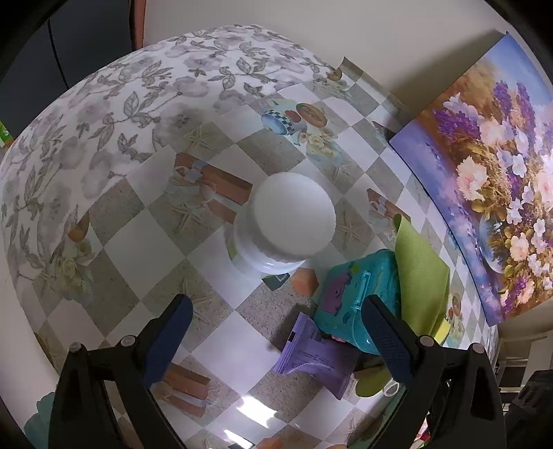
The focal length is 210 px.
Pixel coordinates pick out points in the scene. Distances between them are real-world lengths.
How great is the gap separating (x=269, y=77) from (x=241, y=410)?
45.4 cm

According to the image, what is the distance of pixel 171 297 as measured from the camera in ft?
0.557

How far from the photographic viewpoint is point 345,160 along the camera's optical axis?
0.880 feet

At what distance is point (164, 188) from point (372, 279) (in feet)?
0.674

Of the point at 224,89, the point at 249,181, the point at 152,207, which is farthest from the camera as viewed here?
the point at 224,89

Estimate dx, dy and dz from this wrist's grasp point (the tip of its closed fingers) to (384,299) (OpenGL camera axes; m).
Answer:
(0.078, -0.010, -0.002)

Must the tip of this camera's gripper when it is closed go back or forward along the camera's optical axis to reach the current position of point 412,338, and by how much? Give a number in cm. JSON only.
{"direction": "back", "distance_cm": 6.5}

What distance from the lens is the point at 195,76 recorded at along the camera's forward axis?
0.786ft

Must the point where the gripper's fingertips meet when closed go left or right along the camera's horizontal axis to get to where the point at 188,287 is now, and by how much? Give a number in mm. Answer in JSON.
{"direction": "left", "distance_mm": 79}

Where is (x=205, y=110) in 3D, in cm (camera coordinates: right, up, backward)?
(-9.1, 16.5, -22.8)

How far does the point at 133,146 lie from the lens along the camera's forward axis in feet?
0.623

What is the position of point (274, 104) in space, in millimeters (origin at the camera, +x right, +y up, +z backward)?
(-1, 190, -261)

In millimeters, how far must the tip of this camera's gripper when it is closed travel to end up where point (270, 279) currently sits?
71

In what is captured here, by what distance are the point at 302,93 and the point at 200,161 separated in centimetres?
21.1

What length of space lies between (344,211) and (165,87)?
12.15 inches

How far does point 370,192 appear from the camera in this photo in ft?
0.876

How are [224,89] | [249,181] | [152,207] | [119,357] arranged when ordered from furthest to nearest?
[224,89]
[249,181]
[152,207]
[119,357]

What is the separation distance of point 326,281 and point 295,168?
133mm

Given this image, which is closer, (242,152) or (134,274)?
(134,274)

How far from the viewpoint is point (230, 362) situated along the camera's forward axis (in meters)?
0.170

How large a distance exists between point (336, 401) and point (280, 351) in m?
0.104

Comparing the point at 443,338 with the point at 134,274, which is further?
the point at 443,338

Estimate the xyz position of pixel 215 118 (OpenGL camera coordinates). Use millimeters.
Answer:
(-75, 149, -229)

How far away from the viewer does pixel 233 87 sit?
25.1 centimetres

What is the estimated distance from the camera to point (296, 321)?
0.188 meters

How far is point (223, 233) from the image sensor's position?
19.9 cm

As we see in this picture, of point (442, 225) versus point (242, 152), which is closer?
point (242, 152)
